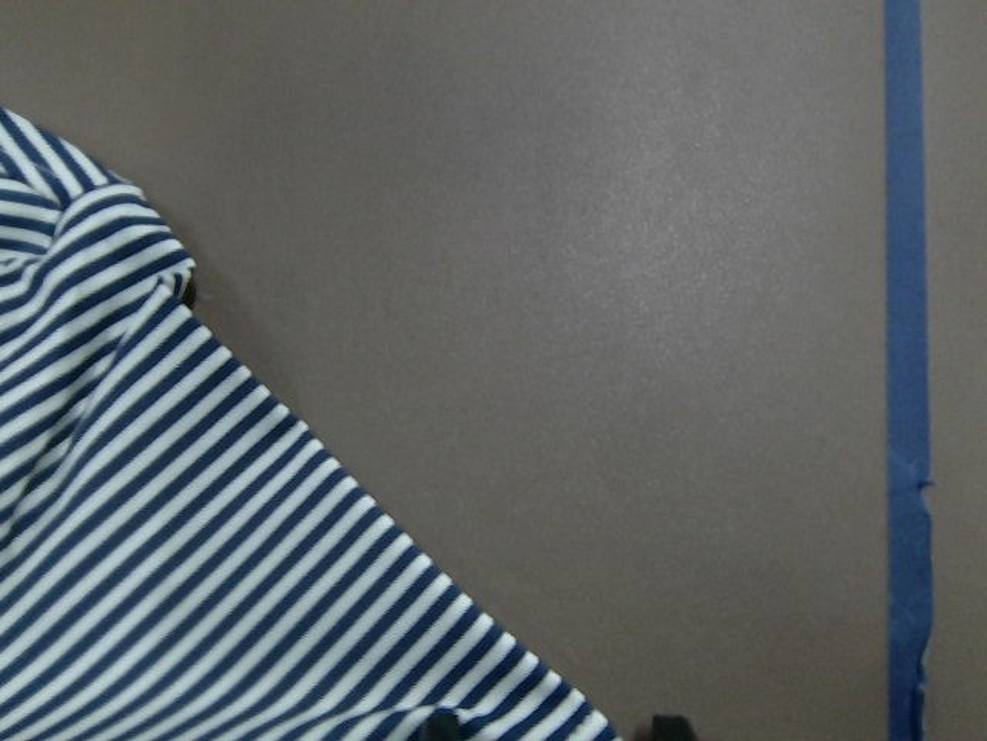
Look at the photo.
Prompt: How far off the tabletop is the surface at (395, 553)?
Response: 0.0 centimetres

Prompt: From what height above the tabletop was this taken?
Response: 16.8 centimetres

